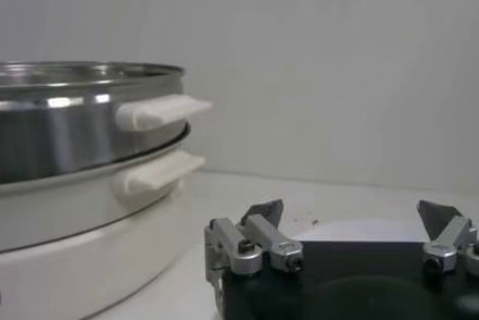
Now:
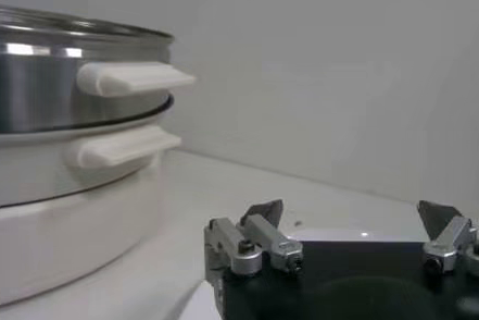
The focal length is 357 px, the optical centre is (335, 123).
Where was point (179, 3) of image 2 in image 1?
[176, 33]
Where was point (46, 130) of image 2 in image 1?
[92, 167]
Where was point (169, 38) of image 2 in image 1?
[181, 72]
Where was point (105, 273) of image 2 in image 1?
[153, 288]
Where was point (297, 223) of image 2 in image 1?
[314, 222]
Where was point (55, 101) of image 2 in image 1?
[97, 141]
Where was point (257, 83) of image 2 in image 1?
[260, 98]
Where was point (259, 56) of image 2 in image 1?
[257, 72]
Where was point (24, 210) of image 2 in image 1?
[82, 239]
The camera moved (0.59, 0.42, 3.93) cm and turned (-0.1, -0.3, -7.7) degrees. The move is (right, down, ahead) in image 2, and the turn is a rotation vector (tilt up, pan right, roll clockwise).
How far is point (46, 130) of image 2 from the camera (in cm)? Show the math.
Same point in image 1: (92, 167)
Lens distortion: small
Without the rotation = (92, 167) rotated by (0.1, 0.3, 7.7) degrees = (91, 134)
Disparity in x = 91 − 46 = 45 px
Pixels from centre = 91 − 335 = -244 px
Depth = (focal length × move right − pixels from centre × move ahead) / disparity = (357 × 0.59 − (-244) × 3.93) / 45 = (210.63 − (-958.92)) / 45 = 1169.55 / 45 = 26.0 cm
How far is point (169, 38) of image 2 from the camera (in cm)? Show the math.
Same point in image 1: (181, 72)
Lens distortion: small
Without the rotation = (181, 72) rotated by (0.1, 0.3, 7.7) degrees = (191, 51)
Disparity in x = 191 − 169 = 22 px
Pixels from centre = 191 − 335 = -144 px
Depth = (focal length × move right − pixels from centre × move ahead) / disparity = (357 × 0.59 − (-144) × 3.93) / 22 = (210.63 − (-565.92)) / 22 = 776.55 / 22 = 35.3 cm
